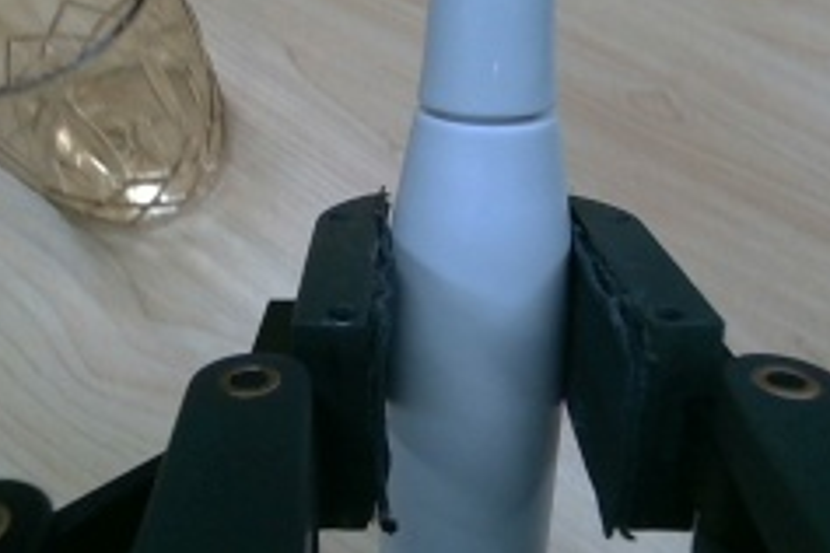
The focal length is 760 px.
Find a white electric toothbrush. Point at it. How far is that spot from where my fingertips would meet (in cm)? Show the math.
Where the fingertips would meet: pixel (465, 253), depth ≈ 11.2 cm
White electric toothbrush: pixel (481, 222), depth ≈ 8.6 cm
Ahead = object depth − fingertip depth = 8.6 − 11.2 = -2.6 cm
Right of the fingertips ≈ 0.0 cm
Down from the fingertips ≈ -0.5 cm
Straight-line distance = √(ahead² + right² + down²) = √((-2.6)² + 0.0² + (-0.5)²) = 2.6 cm
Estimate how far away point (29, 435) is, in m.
0.240
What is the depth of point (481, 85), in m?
0.084
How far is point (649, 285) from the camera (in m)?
0.080
